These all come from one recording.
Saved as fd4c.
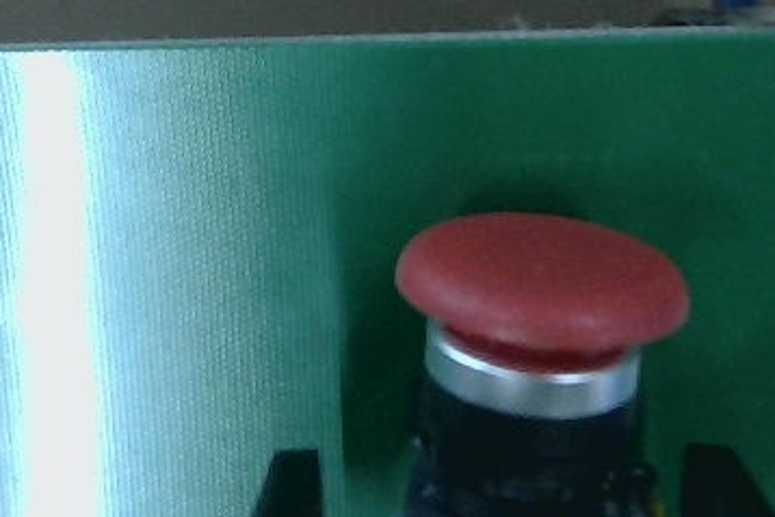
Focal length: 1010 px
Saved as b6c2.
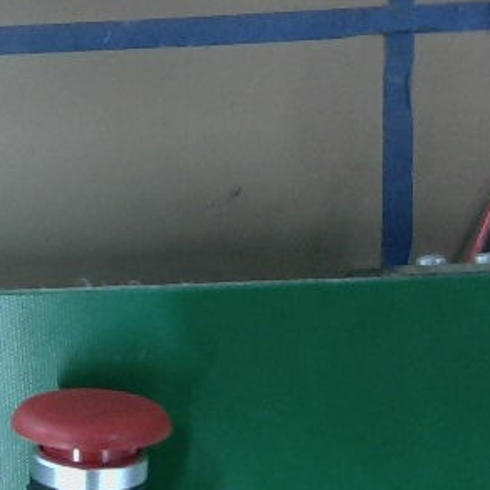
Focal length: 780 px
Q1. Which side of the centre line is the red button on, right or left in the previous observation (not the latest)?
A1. right

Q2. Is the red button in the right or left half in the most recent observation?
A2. left

